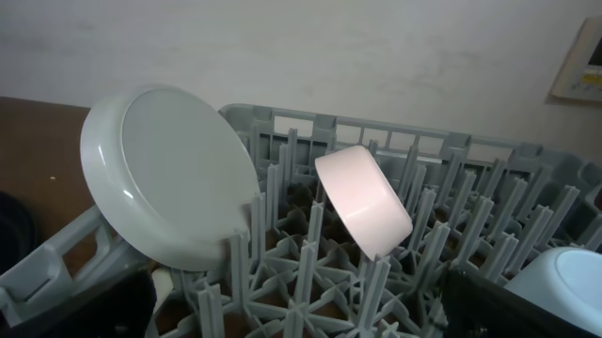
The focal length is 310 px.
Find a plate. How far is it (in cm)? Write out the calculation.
Position in the image: (169, 178)
Opposite edges: (87, 116), (245, 229)
Apparent size = √((245 - 87)² + (229 - 116)²) = 194 px
Actual size ≈ 15.5 cm
Distance from the camera = focal length · actual size / apparent size = 310 · 15.5 / 194 = 24.8 cm
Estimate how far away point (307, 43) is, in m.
0.548
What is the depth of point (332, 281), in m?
0.301
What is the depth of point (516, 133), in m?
0.559
